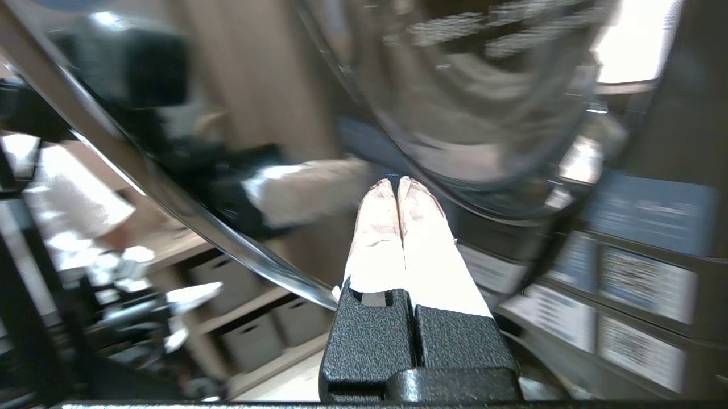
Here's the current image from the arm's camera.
Pixel (x=112, y=235): less than 7.1 ft from camera?
=> yes
How far is pixel (x=312, y=336) located from pixel (x=675, y=111)?
=> around 6.4 ft
Tell me the distance between pixel (x=316, y=334) and pixel (x=638, y=164).
=> around 6.2 ft
Pixel (x=628, y=231) or pixel (x=312, y=336): which one is nearer the camera?
=> pixel (x=628, y=231)
